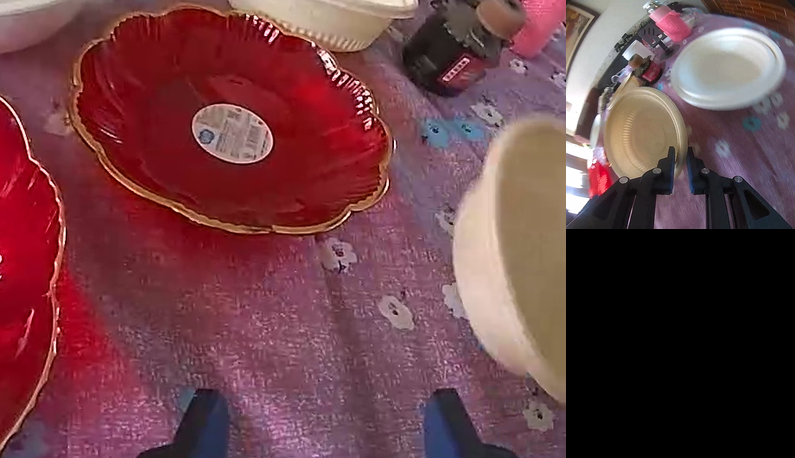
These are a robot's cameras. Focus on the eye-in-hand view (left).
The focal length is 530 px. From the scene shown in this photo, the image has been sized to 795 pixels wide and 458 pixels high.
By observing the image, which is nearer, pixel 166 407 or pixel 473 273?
pixel 166 407

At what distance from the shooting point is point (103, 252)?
209 mm

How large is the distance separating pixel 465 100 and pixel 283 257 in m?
0.245

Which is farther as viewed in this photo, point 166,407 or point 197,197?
point 197,197

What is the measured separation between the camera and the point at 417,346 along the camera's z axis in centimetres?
23.6

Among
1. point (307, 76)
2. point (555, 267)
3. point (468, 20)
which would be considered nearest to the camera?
point (555, 267)

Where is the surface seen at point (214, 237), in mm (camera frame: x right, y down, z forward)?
(-30, 3, 233)

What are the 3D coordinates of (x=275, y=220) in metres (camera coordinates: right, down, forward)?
(-0.003, -0.004, 0.229)

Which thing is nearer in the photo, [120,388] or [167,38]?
[120,388]

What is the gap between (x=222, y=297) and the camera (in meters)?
0.217

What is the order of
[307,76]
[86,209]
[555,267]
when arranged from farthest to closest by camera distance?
[307,76], [555,267], [86,209]

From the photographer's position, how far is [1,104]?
6.91 inches

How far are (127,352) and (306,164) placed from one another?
0.142 meters

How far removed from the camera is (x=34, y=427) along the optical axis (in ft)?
0.518

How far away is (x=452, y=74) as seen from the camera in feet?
1.202

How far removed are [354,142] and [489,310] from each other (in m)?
0.122

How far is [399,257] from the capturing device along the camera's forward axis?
10.46 inches

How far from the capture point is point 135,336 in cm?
19.1

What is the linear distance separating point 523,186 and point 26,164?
8.81 inches

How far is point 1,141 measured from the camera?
0.172 meters

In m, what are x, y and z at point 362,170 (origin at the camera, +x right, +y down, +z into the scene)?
(0.040, -0.030, 0.268)

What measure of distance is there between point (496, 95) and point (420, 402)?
0.304 metres

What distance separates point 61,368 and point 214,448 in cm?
9.6
